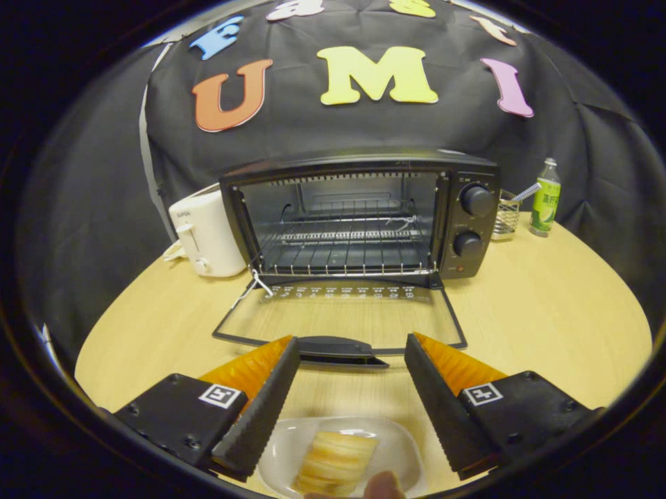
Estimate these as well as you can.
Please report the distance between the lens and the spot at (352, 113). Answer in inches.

20.8

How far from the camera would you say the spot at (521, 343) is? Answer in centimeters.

16.4

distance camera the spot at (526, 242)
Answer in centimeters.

34.2

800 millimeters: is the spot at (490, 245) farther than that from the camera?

no

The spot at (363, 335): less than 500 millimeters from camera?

yes

